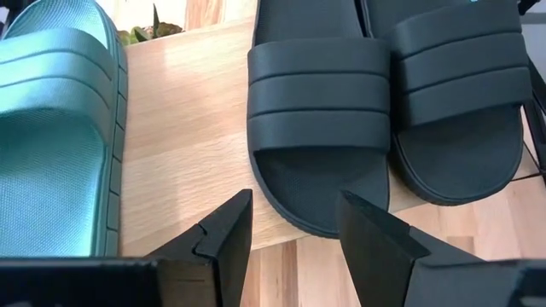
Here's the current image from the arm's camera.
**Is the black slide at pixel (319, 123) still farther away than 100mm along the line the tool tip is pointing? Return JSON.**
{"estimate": false}

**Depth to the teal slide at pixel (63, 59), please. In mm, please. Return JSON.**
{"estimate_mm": 176}

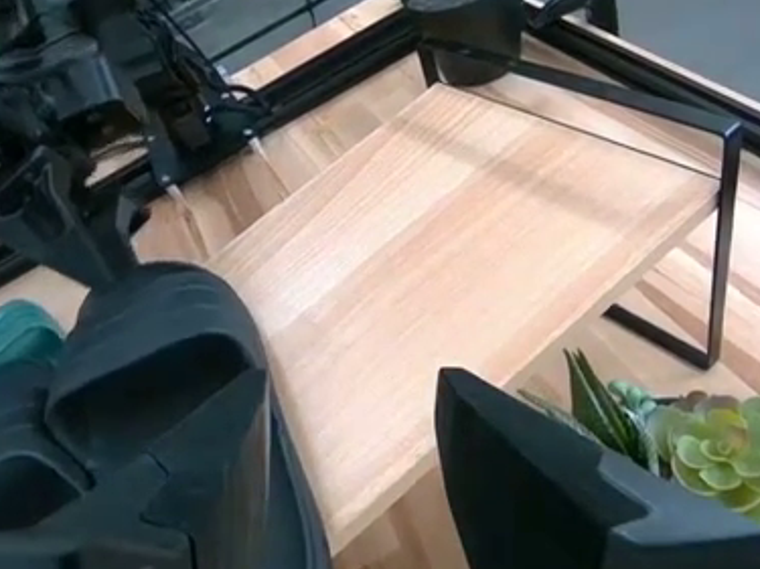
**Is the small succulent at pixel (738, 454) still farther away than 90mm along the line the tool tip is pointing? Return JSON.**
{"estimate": true}

